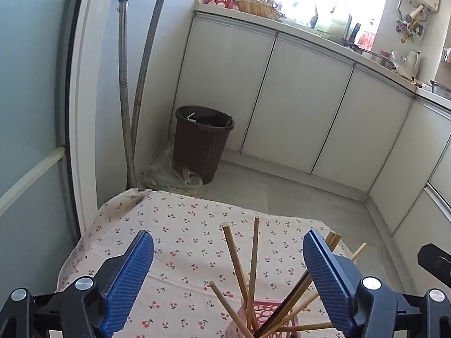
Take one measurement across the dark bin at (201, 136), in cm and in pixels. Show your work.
Physical span ≈ 21.3 cm
Edge pixels: (175, 133), (221, 151)
Span in the image = sqrt((221 - 175)^2 + (151 - 133)^2) = 49 px
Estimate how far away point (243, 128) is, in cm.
123.9
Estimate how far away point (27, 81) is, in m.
0.201
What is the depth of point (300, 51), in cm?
101.8
